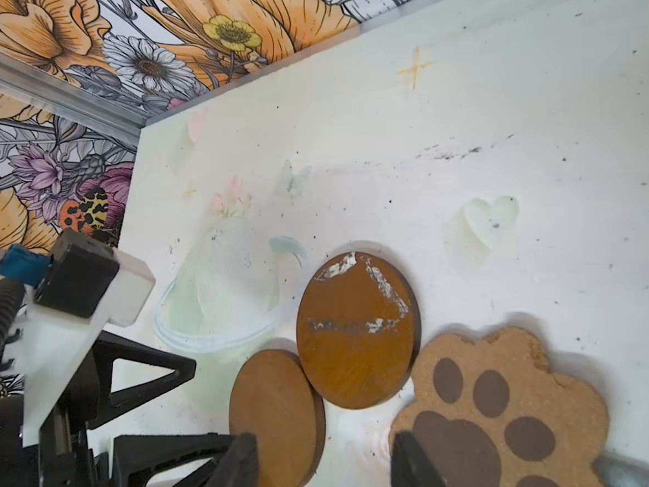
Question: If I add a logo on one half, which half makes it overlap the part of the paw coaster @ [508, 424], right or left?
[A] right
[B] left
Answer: A

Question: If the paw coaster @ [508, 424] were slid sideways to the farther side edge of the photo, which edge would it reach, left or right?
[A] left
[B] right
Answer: A

